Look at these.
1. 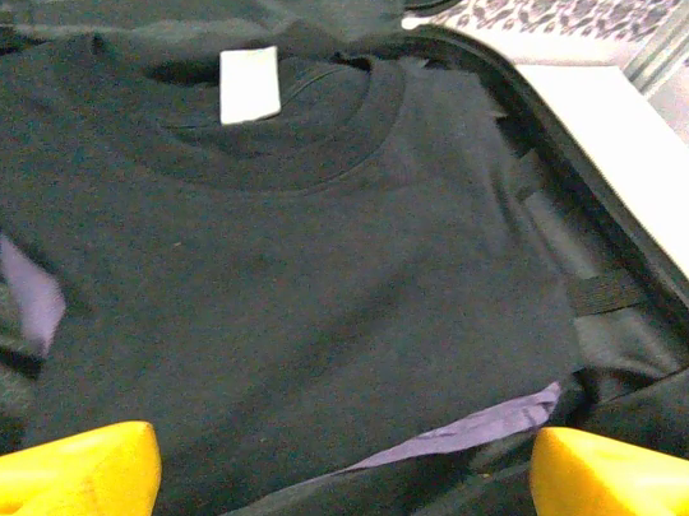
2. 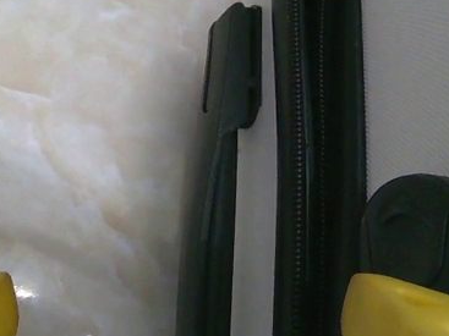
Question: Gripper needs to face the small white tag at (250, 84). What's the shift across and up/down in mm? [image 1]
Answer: Left 50 mm, up 43 mm

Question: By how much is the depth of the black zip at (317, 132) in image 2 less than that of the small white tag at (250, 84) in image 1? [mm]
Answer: 118 mm

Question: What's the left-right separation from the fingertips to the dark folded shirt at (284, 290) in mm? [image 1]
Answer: Left 26 mm

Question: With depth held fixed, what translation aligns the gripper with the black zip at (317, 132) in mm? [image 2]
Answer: Right 41 mm, up 5 mm

